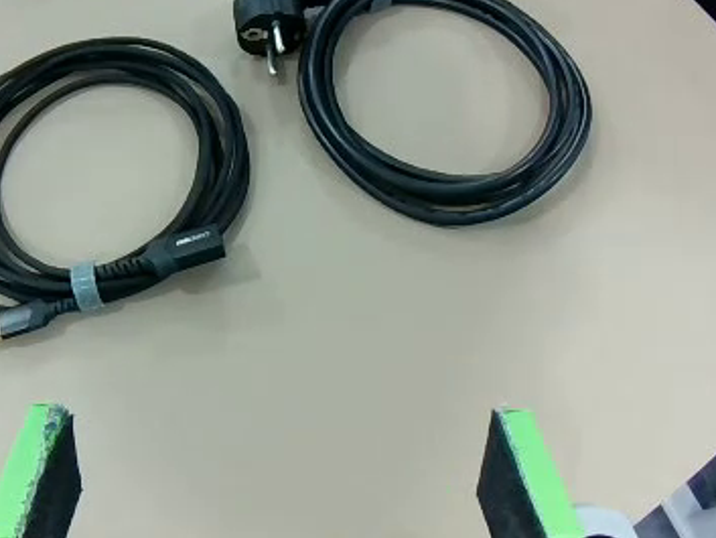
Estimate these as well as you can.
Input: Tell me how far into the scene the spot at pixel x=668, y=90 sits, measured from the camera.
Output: 38.1 cm
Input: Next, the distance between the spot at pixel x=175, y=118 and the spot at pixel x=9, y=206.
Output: 9.5 cm
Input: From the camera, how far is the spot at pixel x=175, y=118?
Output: 35.4 cm
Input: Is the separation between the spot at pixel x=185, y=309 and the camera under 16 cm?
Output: Nope
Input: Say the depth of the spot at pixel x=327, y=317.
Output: 31.8 cm
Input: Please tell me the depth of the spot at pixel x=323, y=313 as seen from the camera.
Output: 31.8 cm
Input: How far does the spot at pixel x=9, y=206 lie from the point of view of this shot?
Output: 32.9 cm
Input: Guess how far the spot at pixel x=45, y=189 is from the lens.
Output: 33.4 cm
